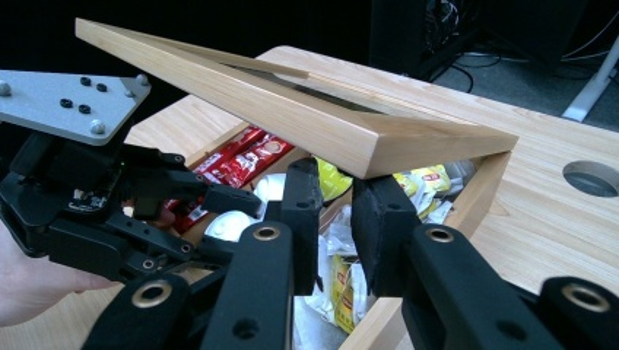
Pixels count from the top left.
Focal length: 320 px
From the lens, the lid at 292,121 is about 3.7 inches away.
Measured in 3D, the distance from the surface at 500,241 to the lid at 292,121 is 10.2 inches.
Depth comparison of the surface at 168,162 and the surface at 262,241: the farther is the surface at 168,162.
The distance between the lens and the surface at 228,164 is 10.8 inches.
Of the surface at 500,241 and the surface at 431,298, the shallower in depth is the surface at 431,298.
